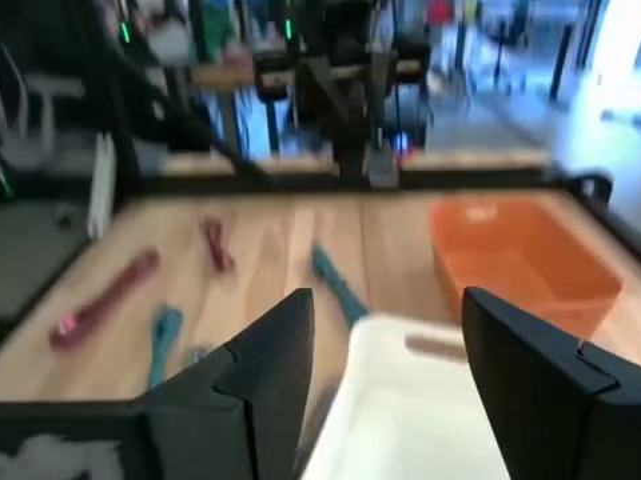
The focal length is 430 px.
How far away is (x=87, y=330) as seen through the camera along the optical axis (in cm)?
47.0

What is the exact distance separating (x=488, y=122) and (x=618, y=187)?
4.603ft

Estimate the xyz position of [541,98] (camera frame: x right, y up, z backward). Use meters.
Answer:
(2.305, 1.484, -4.331)

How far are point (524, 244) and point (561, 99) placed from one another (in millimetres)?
4504

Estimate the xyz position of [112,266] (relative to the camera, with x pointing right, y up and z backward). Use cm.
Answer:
(-26.2, -3.3, -57.7)

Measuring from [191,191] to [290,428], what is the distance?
2.288 ft

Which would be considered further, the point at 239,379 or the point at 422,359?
the point at 422,359

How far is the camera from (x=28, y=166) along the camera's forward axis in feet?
2.58

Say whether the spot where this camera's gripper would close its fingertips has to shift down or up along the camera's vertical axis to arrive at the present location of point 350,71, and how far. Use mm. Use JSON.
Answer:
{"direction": "up", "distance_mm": 190}

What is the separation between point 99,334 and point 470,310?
46.2cm

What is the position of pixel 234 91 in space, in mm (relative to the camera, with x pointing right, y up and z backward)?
(-324, 568, -1690)

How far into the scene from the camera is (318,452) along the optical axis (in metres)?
0.29

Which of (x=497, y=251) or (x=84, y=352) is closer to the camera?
(x=84, y=352)

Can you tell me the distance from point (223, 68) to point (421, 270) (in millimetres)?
1499

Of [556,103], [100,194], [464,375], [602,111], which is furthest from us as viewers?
[556,103]

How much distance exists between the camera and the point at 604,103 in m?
3.89

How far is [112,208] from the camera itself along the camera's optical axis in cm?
70.7

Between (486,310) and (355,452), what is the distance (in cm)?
28.7

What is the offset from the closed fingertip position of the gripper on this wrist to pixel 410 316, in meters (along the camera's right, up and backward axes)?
(0.078, -0.065, -0.357)

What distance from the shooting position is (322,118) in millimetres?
454

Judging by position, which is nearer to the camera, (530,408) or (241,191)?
(530,408)

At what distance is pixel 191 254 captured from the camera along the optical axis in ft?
1.95

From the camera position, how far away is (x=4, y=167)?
77.0 centimetres

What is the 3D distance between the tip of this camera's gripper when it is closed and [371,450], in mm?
271

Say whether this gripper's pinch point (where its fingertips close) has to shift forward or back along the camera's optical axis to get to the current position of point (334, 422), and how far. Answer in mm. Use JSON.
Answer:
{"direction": "forward", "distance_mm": 206}

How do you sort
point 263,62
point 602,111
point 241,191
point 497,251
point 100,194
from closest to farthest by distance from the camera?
point 263,62, point 497,251, point 100,194, point 241,191, point 602,111

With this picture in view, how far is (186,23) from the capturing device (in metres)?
1.84
